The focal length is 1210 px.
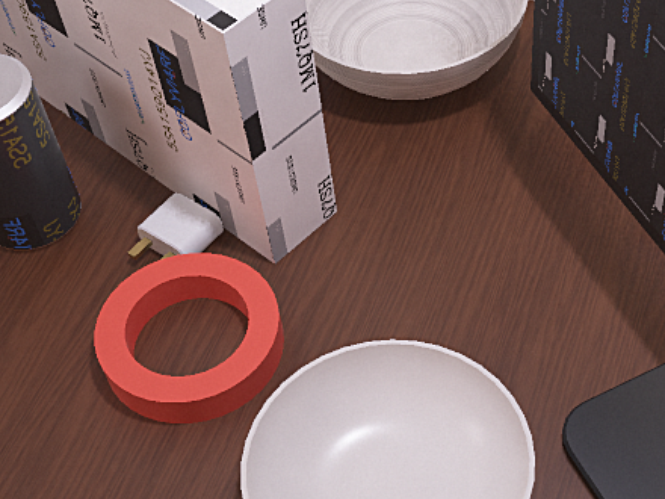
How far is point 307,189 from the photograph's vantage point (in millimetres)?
790

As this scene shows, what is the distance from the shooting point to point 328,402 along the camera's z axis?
2.343 ft

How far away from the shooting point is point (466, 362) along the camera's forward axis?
2.273ft

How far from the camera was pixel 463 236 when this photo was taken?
80.7cm

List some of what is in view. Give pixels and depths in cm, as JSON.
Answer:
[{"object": "can", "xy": [2, 148], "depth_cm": 76.0}, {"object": "box", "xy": [162, 55], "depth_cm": 72.7}, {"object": "bowl", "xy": [410, 3], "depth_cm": 94.8}]

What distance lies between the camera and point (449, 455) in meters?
0.699

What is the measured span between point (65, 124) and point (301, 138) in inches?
9.17

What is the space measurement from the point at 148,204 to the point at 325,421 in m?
0.227

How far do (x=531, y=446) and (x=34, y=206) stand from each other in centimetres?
36.1

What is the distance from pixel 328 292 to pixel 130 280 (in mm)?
125

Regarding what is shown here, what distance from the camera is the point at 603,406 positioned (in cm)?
70.2

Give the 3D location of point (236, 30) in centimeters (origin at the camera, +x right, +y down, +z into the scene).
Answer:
(-5.1, -11.7, 66.1)

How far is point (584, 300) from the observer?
2.507 feet

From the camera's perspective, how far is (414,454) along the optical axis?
70.2cm

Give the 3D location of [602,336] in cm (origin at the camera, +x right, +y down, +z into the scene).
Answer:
(16.9, 5.5, 74.5)
